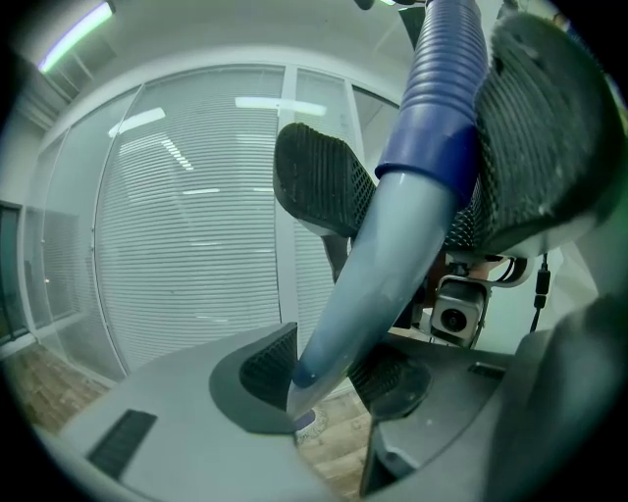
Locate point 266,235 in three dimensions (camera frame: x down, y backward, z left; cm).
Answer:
(-6.8, -72.9, 26.1)

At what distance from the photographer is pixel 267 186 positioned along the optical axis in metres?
0.725

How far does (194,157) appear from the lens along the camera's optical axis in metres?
0.593

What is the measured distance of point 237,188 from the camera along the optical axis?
0.677 metres

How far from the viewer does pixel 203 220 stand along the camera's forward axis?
24.63 inches

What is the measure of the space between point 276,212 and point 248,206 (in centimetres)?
14.4

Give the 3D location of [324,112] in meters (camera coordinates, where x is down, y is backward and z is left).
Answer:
(-0.966, -0.821, -0.046)

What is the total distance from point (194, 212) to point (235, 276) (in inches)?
15.26

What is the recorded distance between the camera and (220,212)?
652 mm

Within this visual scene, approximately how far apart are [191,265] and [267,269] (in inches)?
15.38

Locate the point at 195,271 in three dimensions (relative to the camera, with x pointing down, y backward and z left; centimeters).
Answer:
(11.0, -61.2, 60.7)

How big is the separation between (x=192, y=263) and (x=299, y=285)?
56.8 cm

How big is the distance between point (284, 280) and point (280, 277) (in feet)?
0.087

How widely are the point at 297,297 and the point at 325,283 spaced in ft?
0.569

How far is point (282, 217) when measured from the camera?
751 millimetres

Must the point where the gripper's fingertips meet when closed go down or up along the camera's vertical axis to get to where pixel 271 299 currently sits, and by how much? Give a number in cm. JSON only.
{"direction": "down", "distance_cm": 21.3}

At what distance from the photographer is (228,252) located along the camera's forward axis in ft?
2.189

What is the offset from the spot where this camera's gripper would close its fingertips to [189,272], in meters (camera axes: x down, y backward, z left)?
(0.062, -0.491, 0.647)

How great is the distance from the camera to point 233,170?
2.181 feet

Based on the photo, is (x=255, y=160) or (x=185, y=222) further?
(x=255, y=160)

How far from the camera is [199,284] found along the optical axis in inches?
24.29

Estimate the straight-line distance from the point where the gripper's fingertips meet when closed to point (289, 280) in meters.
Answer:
0.685
